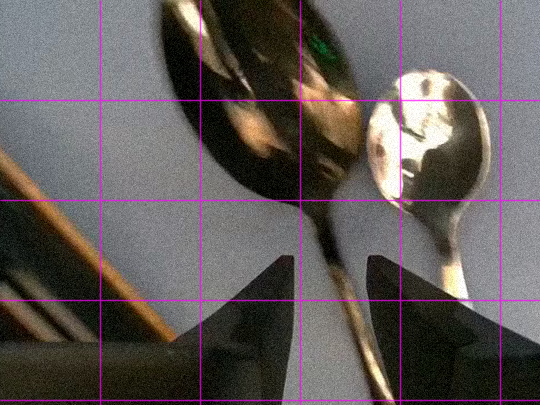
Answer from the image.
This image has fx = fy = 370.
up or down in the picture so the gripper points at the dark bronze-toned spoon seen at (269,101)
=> up
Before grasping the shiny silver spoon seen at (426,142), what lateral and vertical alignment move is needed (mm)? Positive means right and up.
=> 23, 39
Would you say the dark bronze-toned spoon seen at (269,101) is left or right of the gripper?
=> left
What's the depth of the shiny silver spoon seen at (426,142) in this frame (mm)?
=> 92
